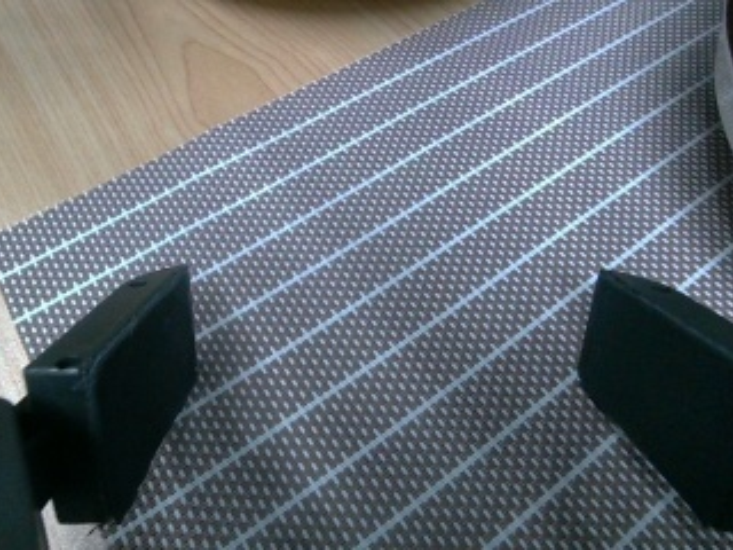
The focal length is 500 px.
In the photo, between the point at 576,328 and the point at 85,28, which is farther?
the point at 85,28

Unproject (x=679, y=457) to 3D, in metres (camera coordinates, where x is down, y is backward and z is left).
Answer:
(0.025, -0.071, -0.043)

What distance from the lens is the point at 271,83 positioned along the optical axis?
0.140m

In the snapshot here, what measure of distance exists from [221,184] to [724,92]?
4.48 inches

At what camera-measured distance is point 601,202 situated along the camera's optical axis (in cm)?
12.5

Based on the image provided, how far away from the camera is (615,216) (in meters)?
0.123

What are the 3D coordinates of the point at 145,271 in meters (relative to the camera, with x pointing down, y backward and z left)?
(-0.001, -0.110, 0.050)

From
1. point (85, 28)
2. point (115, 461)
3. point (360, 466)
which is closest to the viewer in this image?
point (115, 461)

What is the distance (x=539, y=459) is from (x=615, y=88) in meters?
0.107

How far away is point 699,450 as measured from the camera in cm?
6.8

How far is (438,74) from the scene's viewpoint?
0.473 ft

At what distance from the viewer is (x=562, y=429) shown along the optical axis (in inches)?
3.85

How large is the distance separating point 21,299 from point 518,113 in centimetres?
13.2

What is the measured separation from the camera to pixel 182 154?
126 mm

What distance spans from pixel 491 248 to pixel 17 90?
0.452ft

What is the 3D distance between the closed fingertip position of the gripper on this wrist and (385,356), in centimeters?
1.4

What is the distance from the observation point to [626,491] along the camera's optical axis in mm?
93

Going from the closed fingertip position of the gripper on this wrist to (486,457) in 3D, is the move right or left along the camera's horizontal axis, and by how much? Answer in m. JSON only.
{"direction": "right", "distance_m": 0.020}

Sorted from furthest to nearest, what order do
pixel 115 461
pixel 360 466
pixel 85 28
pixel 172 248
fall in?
pixel 85 28 → pixel 172 248 → pixel 360 466 → pixel 115 461

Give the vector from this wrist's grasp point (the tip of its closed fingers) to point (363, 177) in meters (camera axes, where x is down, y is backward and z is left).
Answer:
(-0.031, -0.012, 0.003)

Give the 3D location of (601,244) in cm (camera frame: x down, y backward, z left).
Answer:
(-0.7, -11.9, -5.4)

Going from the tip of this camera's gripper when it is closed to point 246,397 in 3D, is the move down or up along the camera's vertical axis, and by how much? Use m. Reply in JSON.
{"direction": "down", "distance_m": 0.018}

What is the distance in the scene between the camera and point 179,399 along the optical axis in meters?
0.091

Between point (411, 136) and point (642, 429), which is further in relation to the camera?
point (411, 136)

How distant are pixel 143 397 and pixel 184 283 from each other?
0.069 ft

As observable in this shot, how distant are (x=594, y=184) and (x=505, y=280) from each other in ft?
0.125
